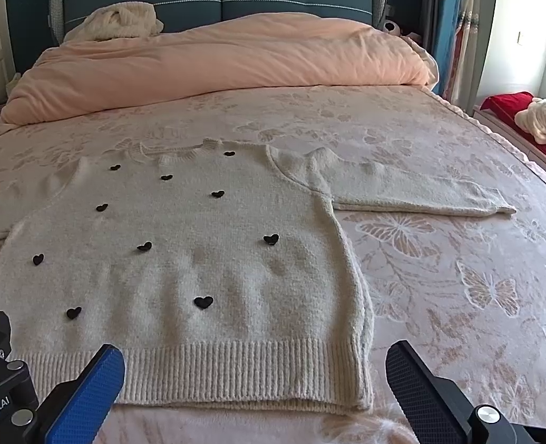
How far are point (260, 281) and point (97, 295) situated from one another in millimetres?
147

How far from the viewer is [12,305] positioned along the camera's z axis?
0.240 metres

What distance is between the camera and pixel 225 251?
1.011ft

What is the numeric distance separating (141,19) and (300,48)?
0.764m

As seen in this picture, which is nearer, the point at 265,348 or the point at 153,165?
the point at 265,348

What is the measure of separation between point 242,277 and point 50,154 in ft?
2.089

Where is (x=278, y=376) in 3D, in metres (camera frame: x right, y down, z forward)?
(0.005, 0.105, 0.206)

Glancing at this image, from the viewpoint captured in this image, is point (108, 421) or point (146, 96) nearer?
point (108, 421)

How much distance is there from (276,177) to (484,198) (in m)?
0.336

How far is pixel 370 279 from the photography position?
28.9 cm

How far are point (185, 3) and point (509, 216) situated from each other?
1.697 metres

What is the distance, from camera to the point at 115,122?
0.772m

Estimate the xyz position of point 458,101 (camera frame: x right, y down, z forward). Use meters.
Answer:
(1.180, -0.796, 1.755)

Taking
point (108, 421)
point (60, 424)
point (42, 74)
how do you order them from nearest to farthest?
point (60, 424) → point (108, 421) → point (42, 74)

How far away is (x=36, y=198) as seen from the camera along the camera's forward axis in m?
0.478

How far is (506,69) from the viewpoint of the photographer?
60.44 inches

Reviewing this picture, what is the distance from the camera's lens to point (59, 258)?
0.300 meters

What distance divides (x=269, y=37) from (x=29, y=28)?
151.4cm

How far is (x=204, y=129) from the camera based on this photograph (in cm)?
71.5

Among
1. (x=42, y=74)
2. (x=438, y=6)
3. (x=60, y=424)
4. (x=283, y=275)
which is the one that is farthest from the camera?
(x=438, y=6)

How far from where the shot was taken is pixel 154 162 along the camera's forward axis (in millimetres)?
493

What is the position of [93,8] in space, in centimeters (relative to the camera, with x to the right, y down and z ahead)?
(-90.5, -115.5, 125.5)

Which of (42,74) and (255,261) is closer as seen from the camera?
(255,261)
